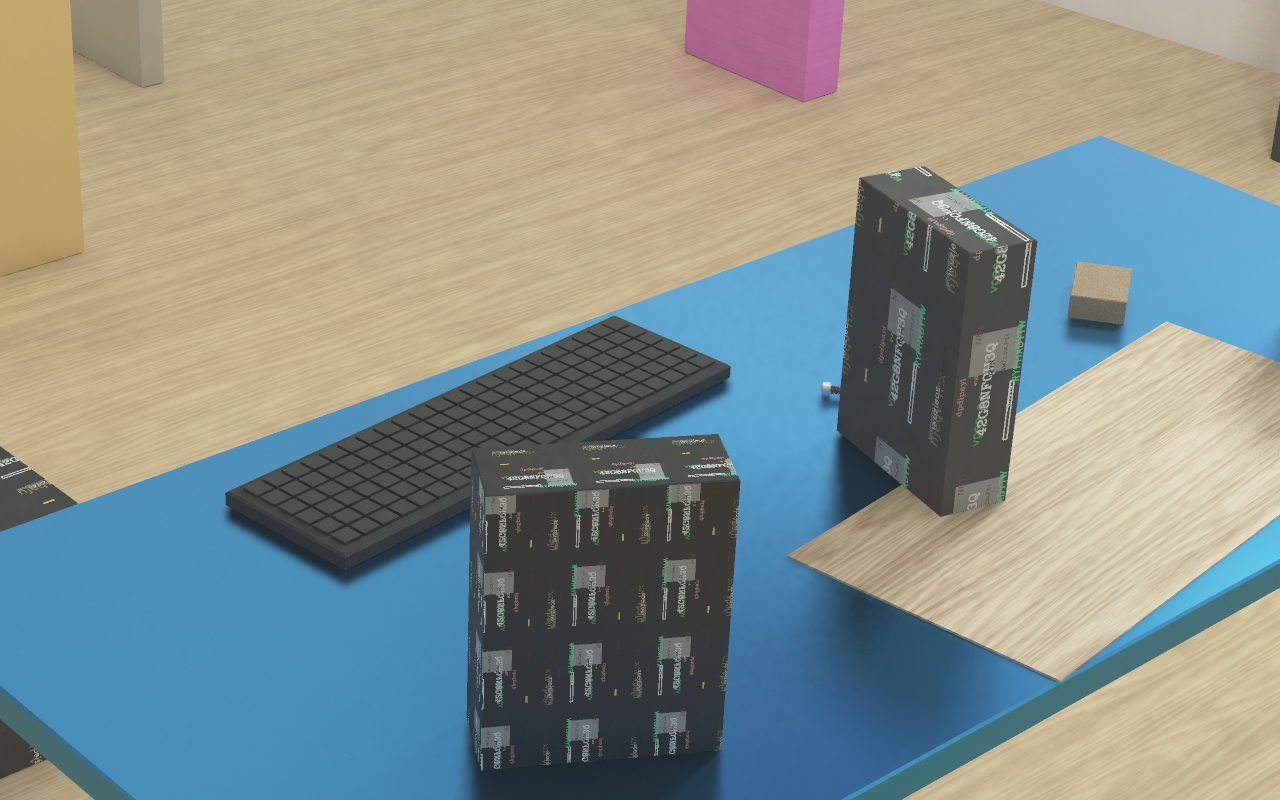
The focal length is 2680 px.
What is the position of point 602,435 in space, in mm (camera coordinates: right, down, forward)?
(-30, 28, 2114)

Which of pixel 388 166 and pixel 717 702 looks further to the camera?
pixel 388 166

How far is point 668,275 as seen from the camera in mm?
4358

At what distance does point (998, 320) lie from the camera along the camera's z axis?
197.3 centimetres

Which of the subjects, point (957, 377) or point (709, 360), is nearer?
point (957, 377)

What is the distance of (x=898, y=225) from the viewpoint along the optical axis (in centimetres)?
200.9

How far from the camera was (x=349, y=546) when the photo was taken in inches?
76.22

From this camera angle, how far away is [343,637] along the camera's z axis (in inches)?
73.07

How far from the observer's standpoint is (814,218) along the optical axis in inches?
180.54

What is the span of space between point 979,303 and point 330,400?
209.4 centimetres

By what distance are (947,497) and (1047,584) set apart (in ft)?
0.377

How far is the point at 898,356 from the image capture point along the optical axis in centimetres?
204.4

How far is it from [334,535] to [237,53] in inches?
131.79

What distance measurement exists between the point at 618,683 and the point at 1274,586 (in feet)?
1.887

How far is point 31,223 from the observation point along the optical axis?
4.240 metres

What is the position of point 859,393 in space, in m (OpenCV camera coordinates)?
(0.172, -0.005, 2.106)

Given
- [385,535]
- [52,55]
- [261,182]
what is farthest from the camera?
[261,182]

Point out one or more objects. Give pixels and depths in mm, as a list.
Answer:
- keyboard (437,435): 2082 mm
